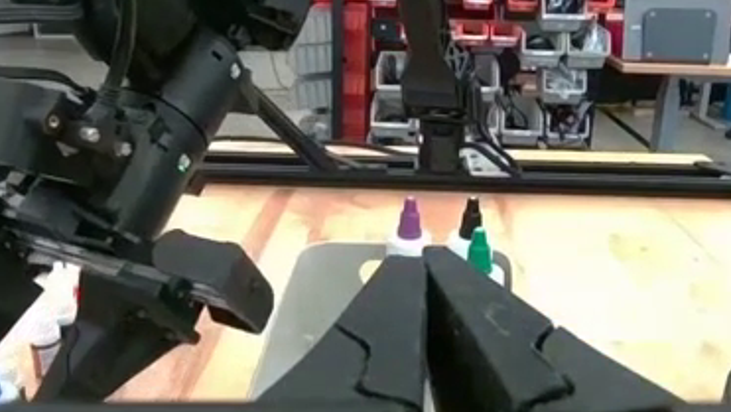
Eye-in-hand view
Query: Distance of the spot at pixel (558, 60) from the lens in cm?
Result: 223.2 cm.
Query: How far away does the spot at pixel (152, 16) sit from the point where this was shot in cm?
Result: 28.0 cm.
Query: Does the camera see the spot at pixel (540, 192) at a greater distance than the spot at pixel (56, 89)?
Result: Yes.
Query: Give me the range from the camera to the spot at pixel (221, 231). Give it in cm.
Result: 64.8 cm.
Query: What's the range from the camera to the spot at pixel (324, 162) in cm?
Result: 77.5 cm.
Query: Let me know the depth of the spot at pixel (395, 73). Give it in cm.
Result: 243.2 cm.
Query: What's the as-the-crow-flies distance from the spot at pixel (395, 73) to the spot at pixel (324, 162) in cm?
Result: 172.6 cm.
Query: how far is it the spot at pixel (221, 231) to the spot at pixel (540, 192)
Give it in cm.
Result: 37.3 cm.
